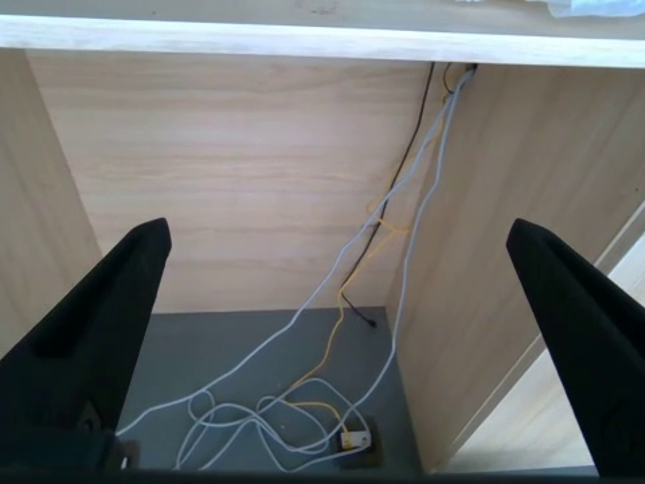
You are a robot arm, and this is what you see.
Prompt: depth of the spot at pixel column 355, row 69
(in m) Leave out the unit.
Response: 0.83

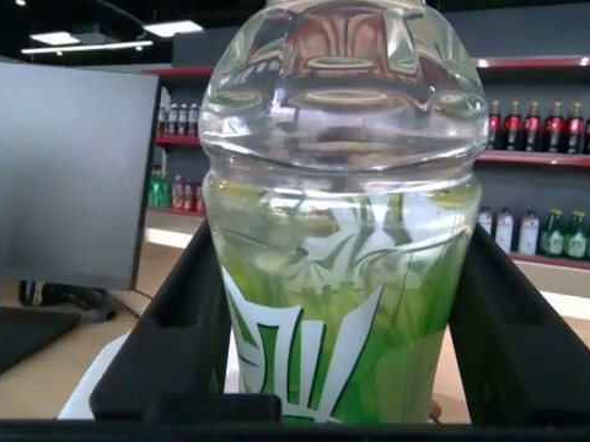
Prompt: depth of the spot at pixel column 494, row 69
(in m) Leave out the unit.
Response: 1.52

